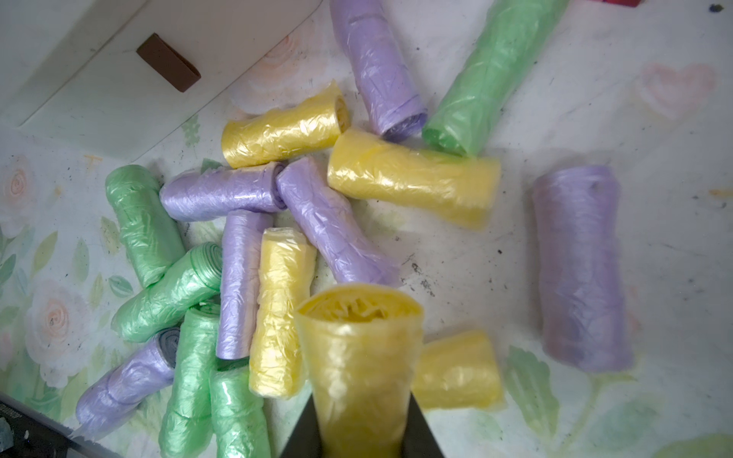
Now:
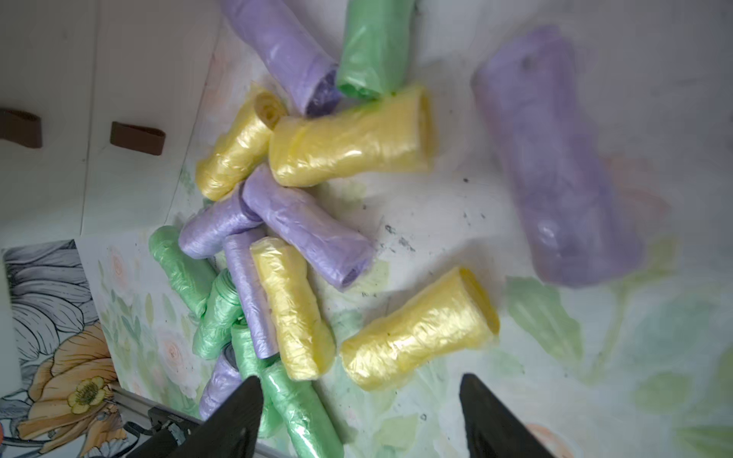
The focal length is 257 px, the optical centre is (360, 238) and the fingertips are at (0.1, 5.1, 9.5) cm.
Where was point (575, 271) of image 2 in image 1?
[583, 357]
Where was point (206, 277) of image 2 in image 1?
[172, 243]
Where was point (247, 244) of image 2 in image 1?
[257, 226]
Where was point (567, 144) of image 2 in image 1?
[604, 256]
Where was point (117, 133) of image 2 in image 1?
[151, 47]
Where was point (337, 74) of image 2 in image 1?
[430, 119]
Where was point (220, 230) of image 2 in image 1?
[232, 200]
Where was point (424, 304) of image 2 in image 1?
[441, 351]
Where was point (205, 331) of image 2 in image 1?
[147, 305]
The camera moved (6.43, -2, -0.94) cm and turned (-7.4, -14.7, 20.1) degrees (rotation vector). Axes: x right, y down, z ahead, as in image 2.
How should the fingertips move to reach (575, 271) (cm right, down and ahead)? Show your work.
In image 1: (583, 357)
Lens distortion: small
Corrected for the turn = (583, 357) rotated by (7.4, 14.7, -20.1) degrees = (757, 232)
Disparity in x = 757 − 575 = 182 px
Pixels from centre = 757 − 360 = 397 px
Depth = (focal length × move right − pixels from centre × move ahead) ÷ disparity = (257 × 6.43 − 397 × (-0.94)) ÷ 182 = (1652.51 − (-373.18)) ÷ 182 = 2025.69 ÷ 182 = 11.1 cm
Right of the camera = (x − centre x) × depth ÷ focal length = (575 − 360) × 11.1 ÷ 257 = 9.3 cm
Down from the camera = (y − centre y) × depth ÷ focal length = (271 − 238) × 11.1 ÷ 257 = 1.4 cm
Offset = (right, down, depth) − fingertips = (9.3, 1.4, 11.1) − (0.1, 5.1, 9.5) = (9.2, -3.7, 1.6) cm
Would the fingertips close on that exact spot? no
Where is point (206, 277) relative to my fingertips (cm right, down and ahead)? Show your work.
In image 1: (172, 243)
Lens distortion: small
Corrected for the turn = (172, 243) rotated by (7.4, 14.7, -20.1) degrees = (264, 257)
Disparity in x = 264 − 206 = 58 px
Pixels from centre = 264 − 360 = -96 px
Depth = (focal length × move right − pixels from centre × move ahead) ÷ disparity = (257 × 6.43 − (-96) × (-0.94)) ÷ 58 = (1652.51 − 90.24) ÷ 58 = 1562.27 ÷ 58 = 26.9 cm
Right of the camera ≈ -16.1 cm
Down from the camera ≈ 3.8 cm
Offset = (right, down, depth) − fingertips = (-16.1, 3.8, 26.9) − (0.1, 5.1, 9.5) = (-16.2, -1.3, 17.4) cm
Would the fingertips close on that exact spot? no
